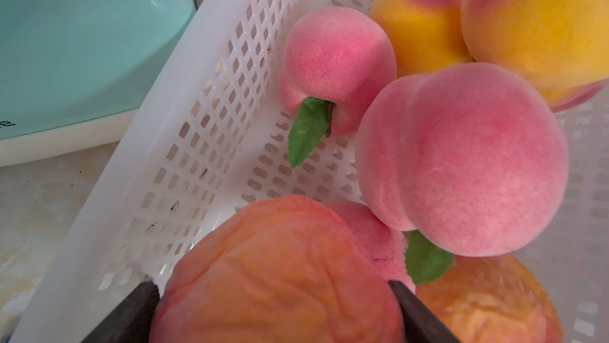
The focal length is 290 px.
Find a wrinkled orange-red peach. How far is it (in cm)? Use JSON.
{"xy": [279, 316], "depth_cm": 6.3}
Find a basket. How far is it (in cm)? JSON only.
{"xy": [200, 155], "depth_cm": 13.9}
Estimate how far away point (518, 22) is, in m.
0.128
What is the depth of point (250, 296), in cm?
6.5
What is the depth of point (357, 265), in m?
0.074
